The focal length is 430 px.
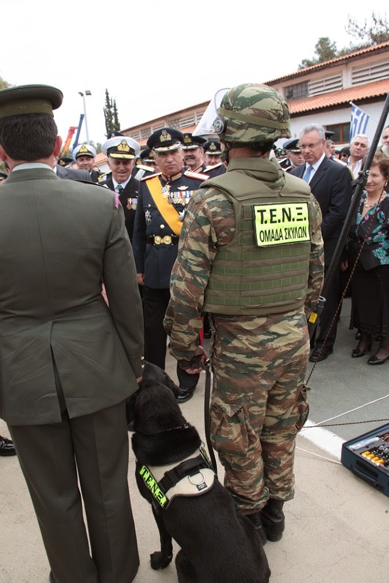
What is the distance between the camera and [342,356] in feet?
14.5

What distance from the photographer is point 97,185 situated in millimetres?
1664

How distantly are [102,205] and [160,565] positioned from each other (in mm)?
1725

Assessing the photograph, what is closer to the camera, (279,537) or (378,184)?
(279,537)

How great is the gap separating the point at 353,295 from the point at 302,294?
2.70 m

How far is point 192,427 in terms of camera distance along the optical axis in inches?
79.2

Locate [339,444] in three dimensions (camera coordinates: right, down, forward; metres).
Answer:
(1.00, 1.05, 2.97)

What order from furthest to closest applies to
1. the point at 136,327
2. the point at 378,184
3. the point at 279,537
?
1. the point at 378,184
2. the point at 279,537
3. the point at 136,327

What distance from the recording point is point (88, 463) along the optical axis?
68.4 inches

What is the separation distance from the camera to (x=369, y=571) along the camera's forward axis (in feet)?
6.60

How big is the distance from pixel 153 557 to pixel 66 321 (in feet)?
4.33

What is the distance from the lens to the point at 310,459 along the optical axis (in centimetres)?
283

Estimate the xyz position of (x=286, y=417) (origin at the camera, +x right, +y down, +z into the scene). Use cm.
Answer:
(46, 63, 216)

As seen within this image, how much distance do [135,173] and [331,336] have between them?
2.64 metres

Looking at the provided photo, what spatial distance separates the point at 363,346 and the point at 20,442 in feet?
12.0

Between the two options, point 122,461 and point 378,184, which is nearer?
point 122,461

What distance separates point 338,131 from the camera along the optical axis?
1919 cm

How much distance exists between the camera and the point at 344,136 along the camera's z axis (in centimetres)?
1905

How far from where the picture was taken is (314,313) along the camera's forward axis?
310 centimetres

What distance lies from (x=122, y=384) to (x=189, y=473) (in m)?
0.49

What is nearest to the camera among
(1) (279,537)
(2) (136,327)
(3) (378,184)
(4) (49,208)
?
(4) (49,208)

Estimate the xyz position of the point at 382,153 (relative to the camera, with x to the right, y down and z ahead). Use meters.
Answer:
(1.80, -1.32, 4.14)
